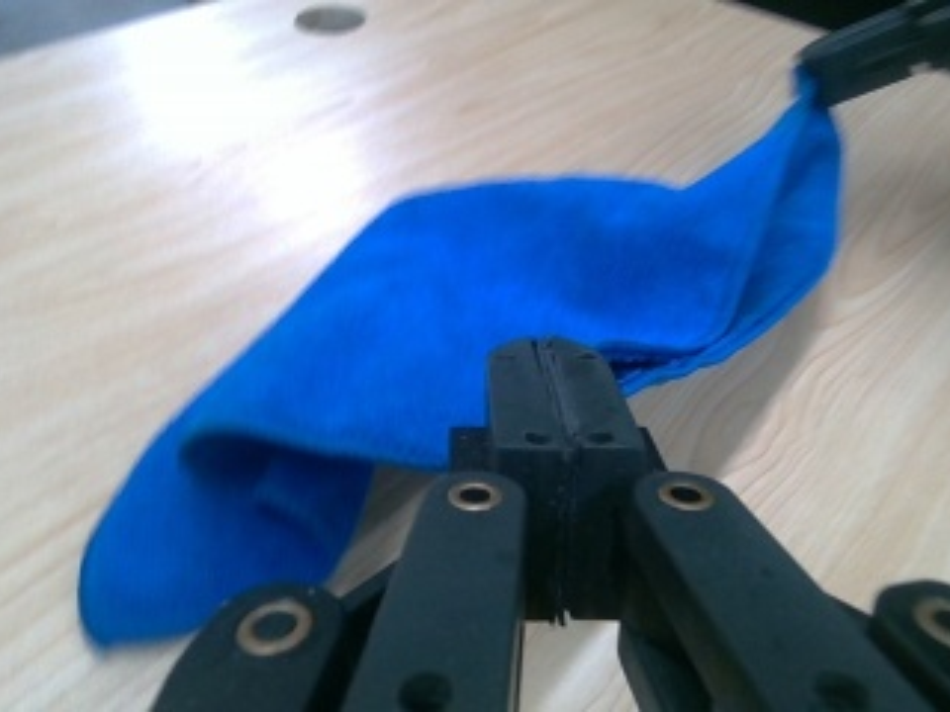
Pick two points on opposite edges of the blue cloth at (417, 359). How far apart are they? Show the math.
Real span ≈ 31.2 cm
Edge pixels: (89, 541), (832, 131)
Span in the image = √((832 - 89)² + (541 - 131)²) = 849 px
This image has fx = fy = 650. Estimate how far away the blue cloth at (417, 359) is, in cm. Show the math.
Depth = focal length × real span / span in the image = 650 × 31.2 / 849 = 23.9 cm
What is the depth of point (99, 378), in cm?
23.3
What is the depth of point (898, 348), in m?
0.26
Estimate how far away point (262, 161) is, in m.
0.33
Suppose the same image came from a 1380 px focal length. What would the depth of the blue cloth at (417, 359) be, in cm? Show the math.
Depth = focal length × real span / span in the image = 1380 × 31.2 / 849 = 50.7 cm
